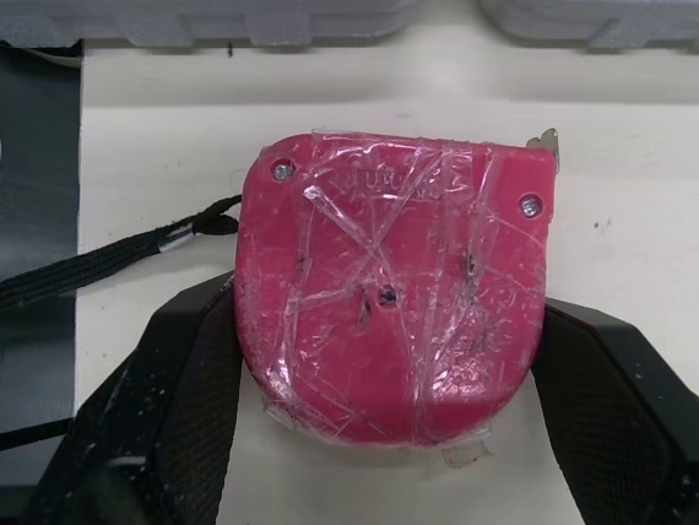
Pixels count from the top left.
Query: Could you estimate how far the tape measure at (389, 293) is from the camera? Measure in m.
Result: That's 0.083 m.
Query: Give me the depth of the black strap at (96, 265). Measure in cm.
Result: It's about 9.9 cm away.
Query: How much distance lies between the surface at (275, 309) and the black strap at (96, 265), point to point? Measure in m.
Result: It comes to 0.044 m.
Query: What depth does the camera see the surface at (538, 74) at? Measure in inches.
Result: Its depth is about 4.3 in.
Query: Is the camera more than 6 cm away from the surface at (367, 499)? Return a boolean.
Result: true
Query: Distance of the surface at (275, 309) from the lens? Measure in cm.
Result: Looks like 8.2 cm.
